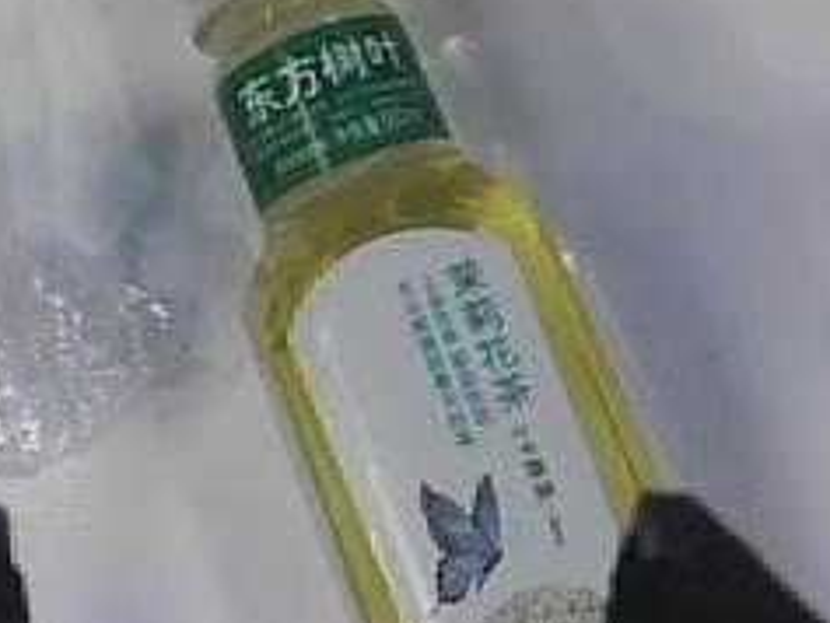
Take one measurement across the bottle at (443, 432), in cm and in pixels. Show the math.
Physical size ≈ 5.9 cm
Endpoints: (305, 485), (613, 369)
Size in the image = √((613 − 305)² + (485 − 369)²) = 329 px
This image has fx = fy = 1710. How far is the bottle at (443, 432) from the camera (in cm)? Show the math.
Distance from the camera = focal length × physical size ÷ size in the image = 1710 × 5.9 ÷ 329 = 30.7 cm
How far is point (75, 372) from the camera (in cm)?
36.7
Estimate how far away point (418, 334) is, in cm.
30.1
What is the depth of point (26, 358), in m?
0.369
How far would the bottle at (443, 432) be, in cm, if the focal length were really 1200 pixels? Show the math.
Distance from the camera = focal length × physical size ÷ size in the image = 1200 × 5.9 ÷ 329 = 21.5 cm
